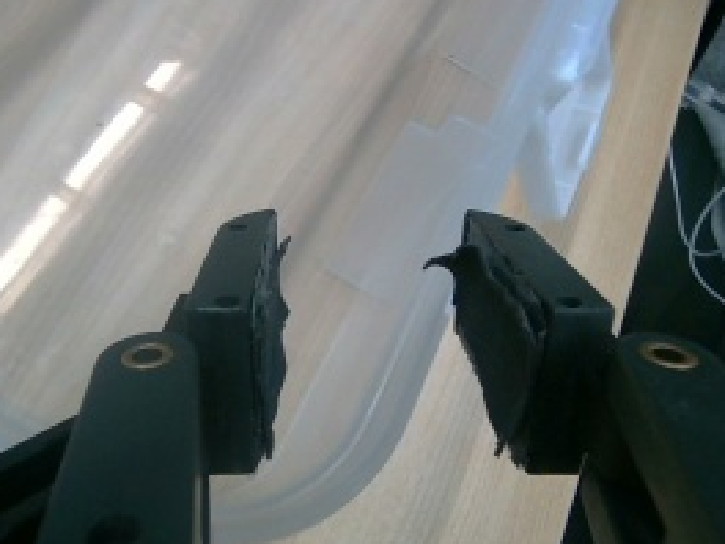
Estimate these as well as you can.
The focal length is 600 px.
Looking through the camera, the spot at (x=451, y=446) is about 20.8 cm away.
Behind the spot at (x=542, y=37), at a greater camera distance, sits the spot at (x=344, y=218), by 6.5 cm.
In camera coordinates, the spot at (x=89, y=287) has a depth of 19.2 cm.
Between the spot at (x=286, y=160) and the spot at (x=679, y=317), the one closer to the camera is the spot at (x=286, y=160).
The distance between the camera and the spot at (x=698, y=119) comes out to 37.4 cm.
